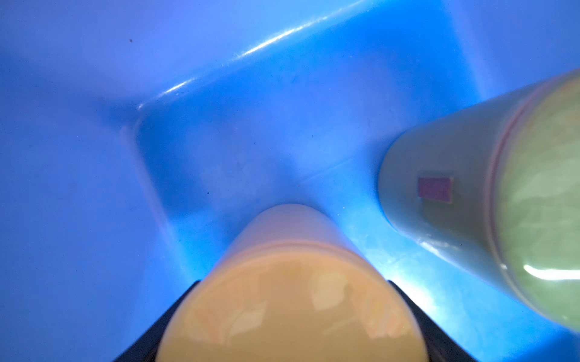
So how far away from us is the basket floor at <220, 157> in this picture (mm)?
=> In this image, the depth of the basket floor at <220, 157> is roughly 141 millimetres.
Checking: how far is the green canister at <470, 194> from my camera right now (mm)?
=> From where the picture was taken, the green canister at <470, 194> is about 70 millimetres away.
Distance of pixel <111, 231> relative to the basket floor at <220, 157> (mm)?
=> A string stretched from the basket floor at <220, 157> to pixel <111, 231> would measure 70 millimetres.
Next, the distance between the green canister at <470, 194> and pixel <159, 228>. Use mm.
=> The green canister at <470, 194> and pixel <159, 228> sit about 167 millimetres from each other.
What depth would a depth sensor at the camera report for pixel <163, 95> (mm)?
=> The distance between the lens and pixel <163, 95> is 135 millimetres.
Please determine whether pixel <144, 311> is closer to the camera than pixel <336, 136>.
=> yep
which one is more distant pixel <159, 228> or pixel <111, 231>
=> Ranking pixel <159, 228> and pixel <111, 231> by depth, the farther comes out as pixel <159, 228>.
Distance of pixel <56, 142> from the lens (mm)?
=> The photo places pixel <56, 142> at a depth of 99 millimetres.
